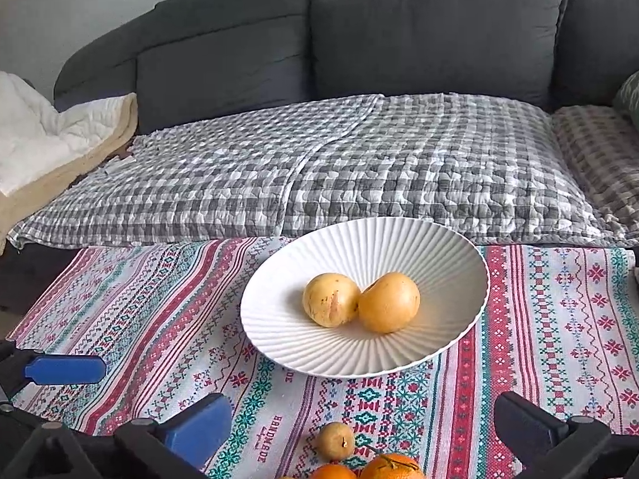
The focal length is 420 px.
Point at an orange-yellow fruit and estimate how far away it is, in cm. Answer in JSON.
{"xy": [389, 301], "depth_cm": 32.3}
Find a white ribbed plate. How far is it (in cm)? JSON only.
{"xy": [366, 244], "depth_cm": 41.6}
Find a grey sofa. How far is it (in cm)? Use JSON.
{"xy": [422, 32], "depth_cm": 73.6}
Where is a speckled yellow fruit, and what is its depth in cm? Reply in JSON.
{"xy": [331, 300], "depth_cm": 33.6}
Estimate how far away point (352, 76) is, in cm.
84.3
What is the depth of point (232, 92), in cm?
93.5
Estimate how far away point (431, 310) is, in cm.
33.8
